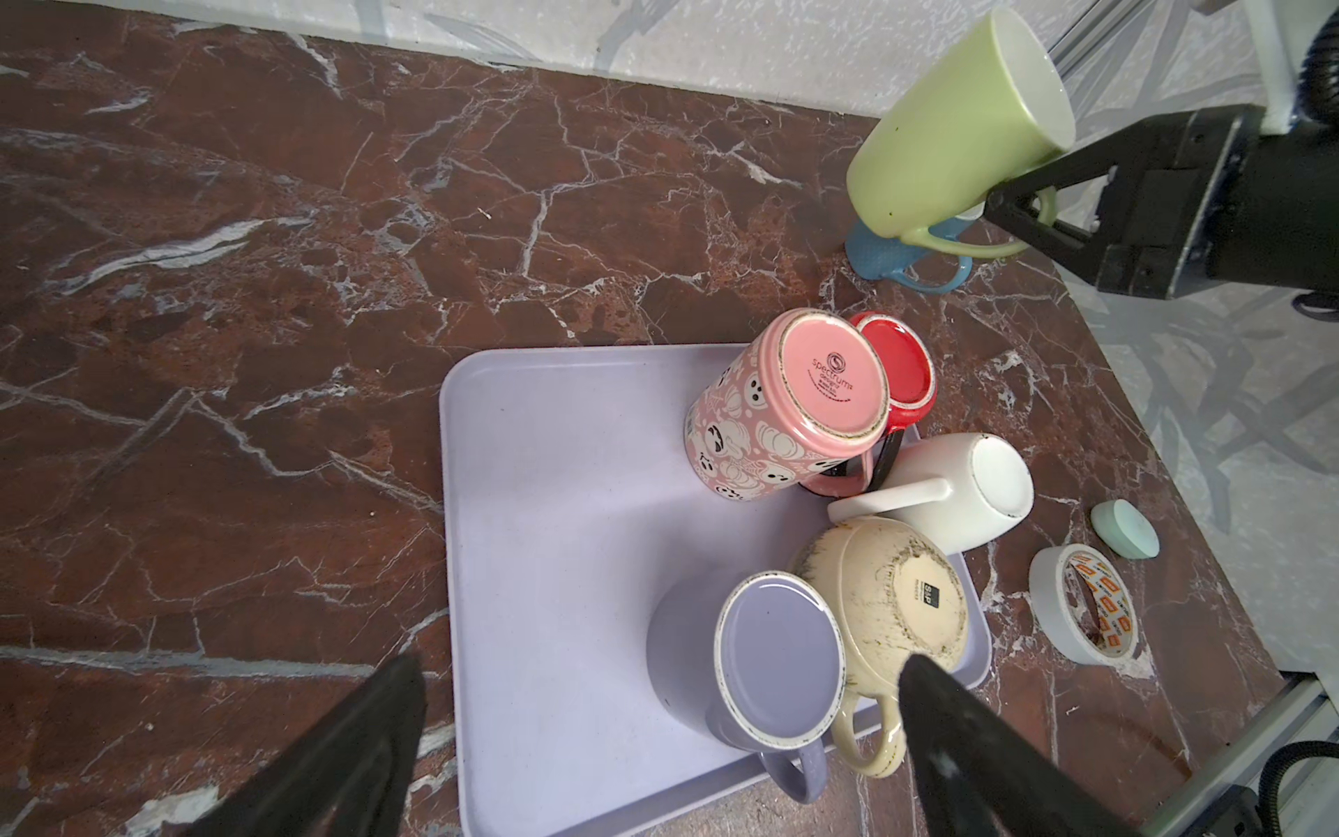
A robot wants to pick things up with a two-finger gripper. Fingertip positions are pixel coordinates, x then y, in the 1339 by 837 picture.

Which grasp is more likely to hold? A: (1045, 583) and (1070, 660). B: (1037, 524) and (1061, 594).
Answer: B

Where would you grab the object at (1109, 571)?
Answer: [[1059, 522], [1084, 595]]

